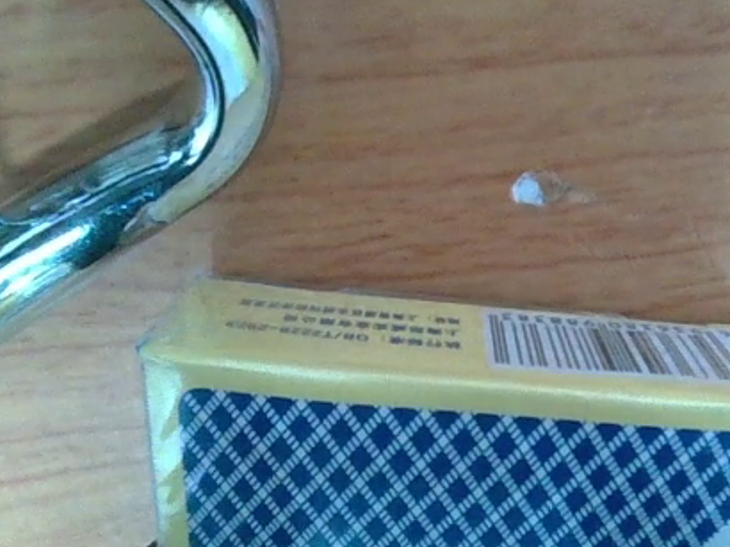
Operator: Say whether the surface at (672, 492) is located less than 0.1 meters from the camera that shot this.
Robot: yes
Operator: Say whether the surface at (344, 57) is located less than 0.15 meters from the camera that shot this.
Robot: yes
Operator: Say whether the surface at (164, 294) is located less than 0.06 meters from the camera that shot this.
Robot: no
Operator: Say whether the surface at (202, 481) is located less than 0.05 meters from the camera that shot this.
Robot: no
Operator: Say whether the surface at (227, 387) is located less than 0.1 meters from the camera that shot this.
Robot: yes
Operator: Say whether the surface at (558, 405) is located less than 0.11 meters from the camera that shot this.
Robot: yes
